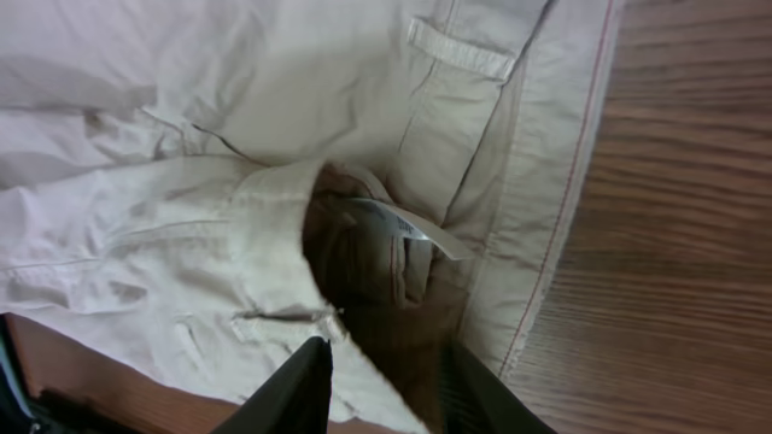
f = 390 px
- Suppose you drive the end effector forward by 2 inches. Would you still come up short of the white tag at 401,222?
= Yes
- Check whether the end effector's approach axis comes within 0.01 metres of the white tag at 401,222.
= No
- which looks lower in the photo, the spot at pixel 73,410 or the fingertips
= The spot at pixel 73,410
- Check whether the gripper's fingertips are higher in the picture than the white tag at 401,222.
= No
